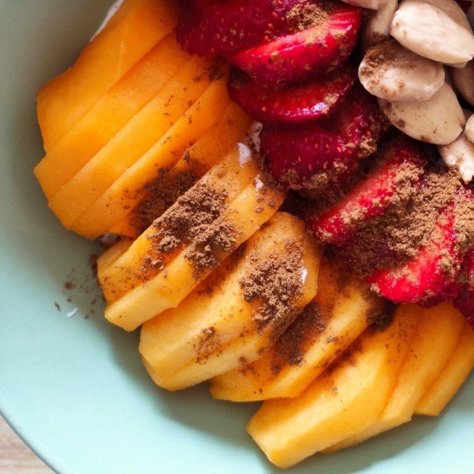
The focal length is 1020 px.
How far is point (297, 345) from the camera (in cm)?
23.8
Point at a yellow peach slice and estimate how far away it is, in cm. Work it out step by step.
Pixel: (305, 341)
Endpoints: (228, 400), (365, 286)
Apparent size = √((365 - 228)² + (400 - 286)²) = 178 px
Physical size ≈ 4.2 cm
Distance = focal length · physical size / apparent size = 1020 · 4.2 / 178 = 24.1 cm
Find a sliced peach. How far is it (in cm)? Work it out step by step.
Pixel: (185, 268)
Endpoints: (117, 324), (281, 191)
Apparent size = √((281 - 117)² + (324 - 191)²) = 211 px
Physical size ≈ 4.8 cm
Distance = focal length · physical size / apparent size = 1020 · 4.8 / 211 = 23.2 cm
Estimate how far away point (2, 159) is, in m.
0.236
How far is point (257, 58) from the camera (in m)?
0.223
